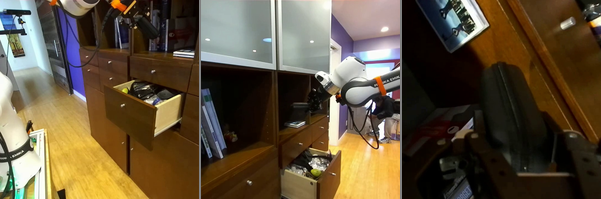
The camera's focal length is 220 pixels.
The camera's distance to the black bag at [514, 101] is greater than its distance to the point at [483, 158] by 7 cm.
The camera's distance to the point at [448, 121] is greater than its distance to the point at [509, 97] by 31 cm.
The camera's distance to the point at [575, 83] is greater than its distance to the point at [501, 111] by 17 cm.
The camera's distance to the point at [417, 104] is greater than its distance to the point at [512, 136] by 44 cm.
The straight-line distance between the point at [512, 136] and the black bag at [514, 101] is 3 cm.
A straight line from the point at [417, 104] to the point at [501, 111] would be 49 cm long.
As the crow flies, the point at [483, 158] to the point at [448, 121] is 40 cm.
